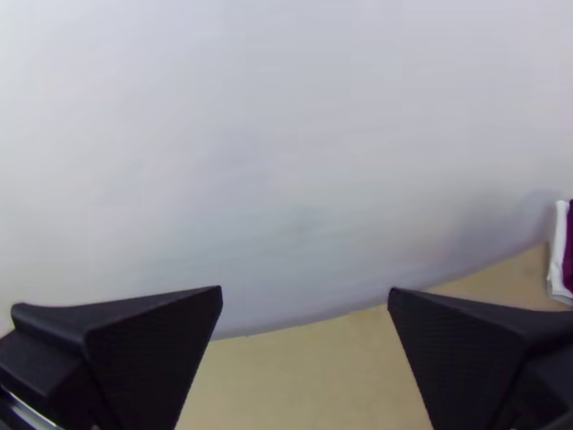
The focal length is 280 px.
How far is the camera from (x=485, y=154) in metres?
0.36

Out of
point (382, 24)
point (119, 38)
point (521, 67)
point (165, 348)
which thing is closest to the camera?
point (165, 348)

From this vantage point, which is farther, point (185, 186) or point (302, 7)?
point (185, 186)

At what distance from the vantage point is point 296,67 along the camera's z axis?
26.7cm

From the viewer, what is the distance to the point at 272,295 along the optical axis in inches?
18.28

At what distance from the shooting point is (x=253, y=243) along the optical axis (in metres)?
0.40

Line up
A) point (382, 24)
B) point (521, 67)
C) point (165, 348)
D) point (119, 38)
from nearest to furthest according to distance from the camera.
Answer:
point (165, 348) → point (119, 38) → point (382, 24) → point (521, 67)

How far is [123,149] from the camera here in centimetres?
29.0

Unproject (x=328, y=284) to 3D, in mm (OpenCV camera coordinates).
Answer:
(70, 117, 465)

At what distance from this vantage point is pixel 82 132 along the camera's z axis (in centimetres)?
26.4

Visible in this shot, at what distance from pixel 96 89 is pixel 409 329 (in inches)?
13.78

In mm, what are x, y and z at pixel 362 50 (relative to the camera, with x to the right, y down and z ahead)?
(79, -179, 260)

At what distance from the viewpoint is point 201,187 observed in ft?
1.11

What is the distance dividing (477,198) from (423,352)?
17.46 inches

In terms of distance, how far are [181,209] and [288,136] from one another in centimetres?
16.6

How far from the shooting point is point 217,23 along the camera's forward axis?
0.743ft

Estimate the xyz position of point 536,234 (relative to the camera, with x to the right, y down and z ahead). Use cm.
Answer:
(61.7, 4.3, 49.3)

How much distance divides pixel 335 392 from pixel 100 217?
1.298ft

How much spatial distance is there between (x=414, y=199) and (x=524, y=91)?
268mm

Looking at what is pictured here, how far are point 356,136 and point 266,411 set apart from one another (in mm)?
368

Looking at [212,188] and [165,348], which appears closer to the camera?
[165,348]

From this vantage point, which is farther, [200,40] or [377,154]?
[377,154]

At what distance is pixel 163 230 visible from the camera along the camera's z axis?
36.6 centimetres
